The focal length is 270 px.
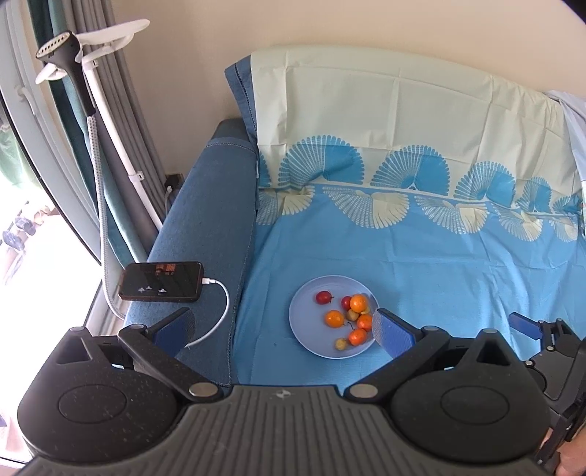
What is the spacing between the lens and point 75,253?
0.997 m

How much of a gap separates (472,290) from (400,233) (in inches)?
10.02

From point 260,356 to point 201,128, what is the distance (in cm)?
79.9

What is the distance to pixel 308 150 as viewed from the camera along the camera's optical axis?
2.344 feet

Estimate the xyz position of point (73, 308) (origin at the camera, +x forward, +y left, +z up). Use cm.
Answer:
(91.3, 94.0, -27.8)

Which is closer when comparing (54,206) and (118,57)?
(118,57)

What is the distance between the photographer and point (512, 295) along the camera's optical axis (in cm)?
53.6

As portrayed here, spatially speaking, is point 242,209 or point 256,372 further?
point 242,209

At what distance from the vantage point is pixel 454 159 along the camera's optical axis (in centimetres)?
69.4

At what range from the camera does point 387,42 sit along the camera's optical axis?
57.8 centimetres

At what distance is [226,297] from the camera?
455mm

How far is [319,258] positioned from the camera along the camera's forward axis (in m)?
0.656

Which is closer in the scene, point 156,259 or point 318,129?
point 156,259

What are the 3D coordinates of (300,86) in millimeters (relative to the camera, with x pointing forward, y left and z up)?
(619, -37, 411)

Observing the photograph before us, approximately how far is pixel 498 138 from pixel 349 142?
0.506 meters

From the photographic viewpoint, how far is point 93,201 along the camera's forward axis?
79.2cm

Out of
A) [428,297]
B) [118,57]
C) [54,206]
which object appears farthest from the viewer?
[54,206]

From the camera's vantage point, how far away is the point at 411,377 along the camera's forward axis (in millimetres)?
66

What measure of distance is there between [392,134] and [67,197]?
1.143 meters

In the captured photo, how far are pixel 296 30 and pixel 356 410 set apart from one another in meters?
0.852

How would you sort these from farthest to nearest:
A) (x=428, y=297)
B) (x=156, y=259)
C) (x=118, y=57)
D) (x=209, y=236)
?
(x=118, y=57) > (x=428, y=297) > (x=209, y=236) > (x=156, y=259)

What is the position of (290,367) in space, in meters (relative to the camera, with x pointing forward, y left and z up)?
(0.494, -0.010, -0.239)

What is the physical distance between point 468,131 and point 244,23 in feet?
2.415
